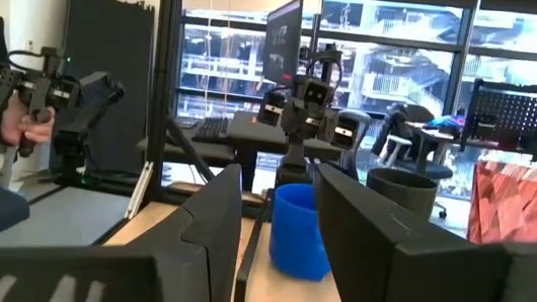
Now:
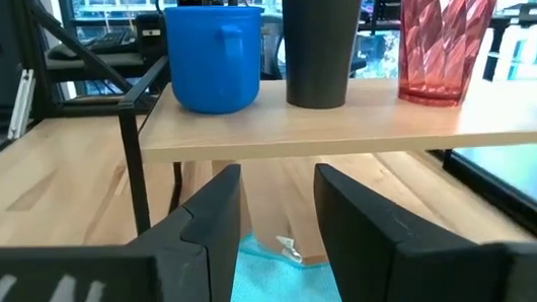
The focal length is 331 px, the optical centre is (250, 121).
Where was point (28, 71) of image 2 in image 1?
[150, 163]
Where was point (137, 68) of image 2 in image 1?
[225, 161]
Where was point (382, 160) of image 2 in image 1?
out of view
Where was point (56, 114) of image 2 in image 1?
[161, 199]
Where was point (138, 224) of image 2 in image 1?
out of view
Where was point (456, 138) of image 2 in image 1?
out of view
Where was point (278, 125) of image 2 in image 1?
out of view
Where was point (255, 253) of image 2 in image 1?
out of view
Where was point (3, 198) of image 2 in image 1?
hidden
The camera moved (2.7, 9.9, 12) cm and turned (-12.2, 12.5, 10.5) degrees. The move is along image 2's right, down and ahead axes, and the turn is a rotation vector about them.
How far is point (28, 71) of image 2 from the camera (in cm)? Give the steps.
Same point in image 1: (150, 163)
Lens distortion: small
With the camera's turn undone = (150, 163) rotated by (12.2, -12.5, -10.5) degrees = (70, 119)
Parallax in y = 119 - 71 = 48 px
Pixels from centre = 119 - 121 = -2 px
Depth = (focal length · move down - pixels from centre · move ahead) / parallax = (331 · 9.9 - (-2) · 12) / 48 = (3276.9 - (-24)) / 48 = 3300.9 / 48 = 68.8 cm
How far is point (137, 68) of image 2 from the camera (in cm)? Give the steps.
Same point in image 1: (225, 161)
Lens distortion: small
With the camera's turn undone = (225, 161) rotated by (12.2, -12.5, -10.5) degrees = (152, 101)
Parallax in y = 101 - 68 = 33 px
Pixels from centre = 101 - 121 = -20 px
Depth = (focal length · move down - pixels from centre · move ahead) / parallax = (331 · 9.9 - (-20) · 12) / 33 = (3276.9 - (-240)) / 33 = 3516.9 / 33 = 106.6 cm
